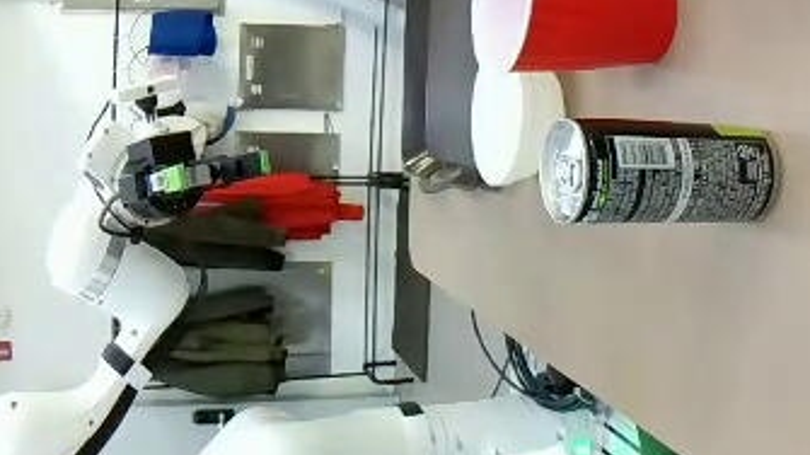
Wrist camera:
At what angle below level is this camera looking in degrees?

About 15 degrees.

